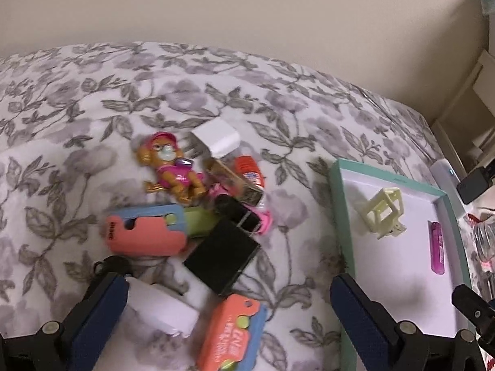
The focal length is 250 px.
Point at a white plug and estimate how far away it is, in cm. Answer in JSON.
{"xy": [216, 139], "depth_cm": 25.5}
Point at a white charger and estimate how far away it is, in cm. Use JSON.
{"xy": [163, 310], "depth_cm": 14.8}
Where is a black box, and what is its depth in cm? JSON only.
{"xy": [222, 257], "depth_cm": 18.3}
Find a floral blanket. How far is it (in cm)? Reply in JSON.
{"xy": [26, 129], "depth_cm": 26.0}
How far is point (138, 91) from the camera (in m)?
0.313
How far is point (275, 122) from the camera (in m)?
0.322
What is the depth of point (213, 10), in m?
0.369
